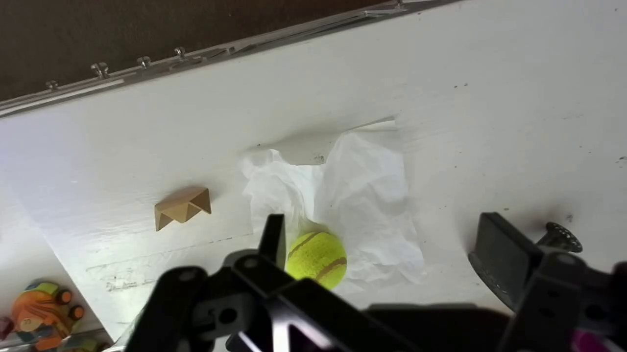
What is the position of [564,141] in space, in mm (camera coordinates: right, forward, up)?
(247, 359, 37)

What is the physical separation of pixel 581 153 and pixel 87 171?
1.655 ft

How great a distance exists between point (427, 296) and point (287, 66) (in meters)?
0.322

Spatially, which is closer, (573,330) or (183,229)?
(573,330)

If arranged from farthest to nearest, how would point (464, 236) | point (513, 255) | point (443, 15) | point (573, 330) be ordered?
1. point (464, 236)
2. point (443, 15)
3. point (513, 255)
4. point (573, 330)

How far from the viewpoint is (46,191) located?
37.8cm

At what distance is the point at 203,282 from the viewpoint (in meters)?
0.105

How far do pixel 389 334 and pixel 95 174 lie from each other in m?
0.385

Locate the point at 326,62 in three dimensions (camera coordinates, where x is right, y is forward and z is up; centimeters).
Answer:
(0.9, 32.6, 10.5)

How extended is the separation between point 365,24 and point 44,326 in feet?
2.518

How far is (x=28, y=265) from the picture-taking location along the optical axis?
0.671 metres

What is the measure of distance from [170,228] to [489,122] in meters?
0.353

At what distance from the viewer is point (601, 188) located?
0.381 m

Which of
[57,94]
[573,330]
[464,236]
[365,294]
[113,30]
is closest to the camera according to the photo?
[573,330]

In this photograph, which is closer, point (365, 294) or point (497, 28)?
point (497, 28)

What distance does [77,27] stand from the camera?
41.52 inches

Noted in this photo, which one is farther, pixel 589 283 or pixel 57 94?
pixel 57 94

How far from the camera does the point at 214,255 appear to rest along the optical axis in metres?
0.416

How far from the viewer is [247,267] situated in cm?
11.2

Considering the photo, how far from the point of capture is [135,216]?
39.3 cm

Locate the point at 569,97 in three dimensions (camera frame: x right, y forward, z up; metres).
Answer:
(0.238, 0.339, 0.077)

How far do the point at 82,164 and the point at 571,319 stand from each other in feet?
1.356

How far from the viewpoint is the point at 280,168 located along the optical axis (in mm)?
351
